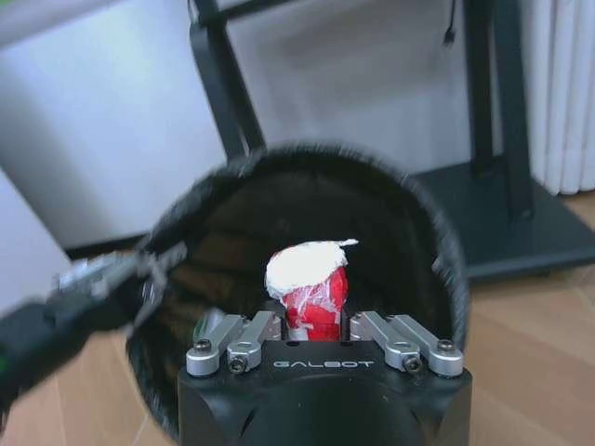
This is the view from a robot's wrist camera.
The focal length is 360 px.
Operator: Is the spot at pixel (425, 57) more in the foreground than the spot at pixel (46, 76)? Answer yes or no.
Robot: yes
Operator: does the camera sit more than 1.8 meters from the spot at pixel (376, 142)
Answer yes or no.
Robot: no
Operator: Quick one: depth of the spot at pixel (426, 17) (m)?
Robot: roughly 0.827 meters
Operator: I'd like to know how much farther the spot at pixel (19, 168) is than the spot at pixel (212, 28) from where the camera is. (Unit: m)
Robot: roughly 0.506 meters
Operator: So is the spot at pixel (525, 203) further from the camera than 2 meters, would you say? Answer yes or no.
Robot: no
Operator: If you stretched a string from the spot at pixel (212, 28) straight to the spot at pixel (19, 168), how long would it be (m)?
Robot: roughly 0.924 meters
